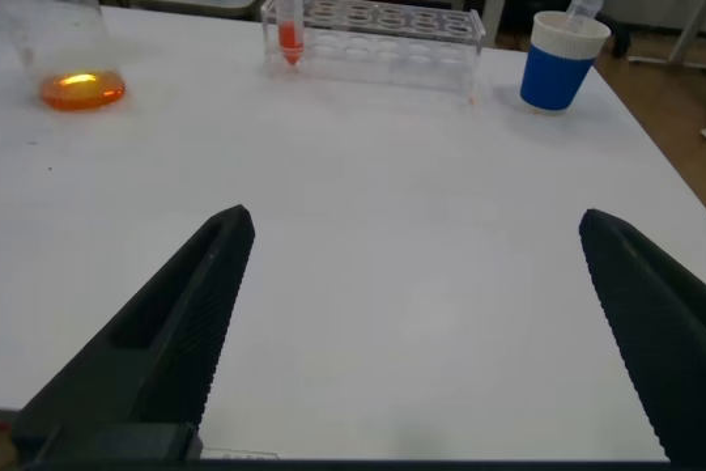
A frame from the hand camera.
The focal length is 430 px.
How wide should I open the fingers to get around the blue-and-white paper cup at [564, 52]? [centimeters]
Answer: 6.4 centimeters
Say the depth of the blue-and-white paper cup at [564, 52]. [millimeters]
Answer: 431 millimeters
